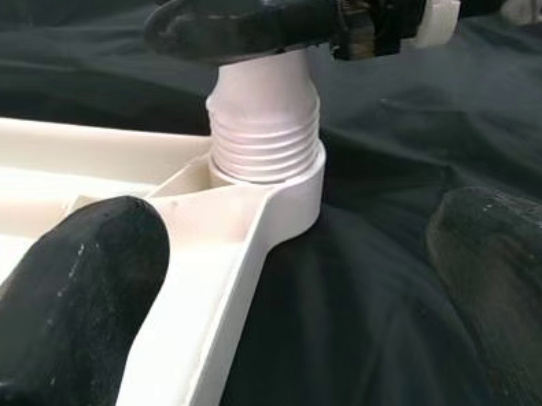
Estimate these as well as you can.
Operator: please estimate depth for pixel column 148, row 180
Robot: Approximately 27.3 centimeters.
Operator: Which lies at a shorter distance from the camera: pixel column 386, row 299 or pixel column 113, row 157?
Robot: Pixel column 386, row 299.
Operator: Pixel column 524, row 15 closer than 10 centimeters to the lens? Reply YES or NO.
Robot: NO.
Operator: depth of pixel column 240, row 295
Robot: Approximately 20.8 centimeters.
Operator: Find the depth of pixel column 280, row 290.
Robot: Approximately 23.3 centimeters.
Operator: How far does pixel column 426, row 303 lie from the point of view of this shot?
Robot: Approximately 22.3 centimeters.
